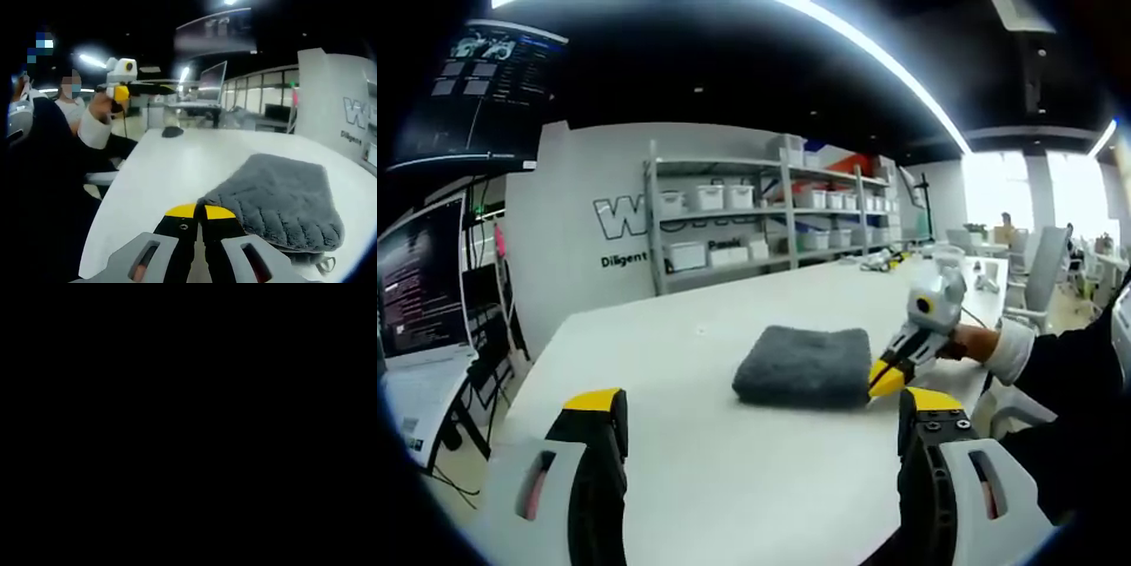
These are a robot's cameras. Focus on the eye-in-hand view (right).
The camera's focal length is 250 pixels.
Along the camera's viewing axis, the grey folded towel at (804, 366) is 0.34 m out.
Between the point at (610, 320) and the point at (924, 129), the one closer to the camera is the point at (610, 320).
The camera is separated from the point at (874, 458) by 0.19 m.
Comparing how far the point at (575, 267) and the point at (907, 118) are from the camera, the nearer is the point at (575, 267).
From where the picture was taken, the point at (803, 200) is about 3.39 m away.
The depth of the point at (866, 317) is 0.62 m.
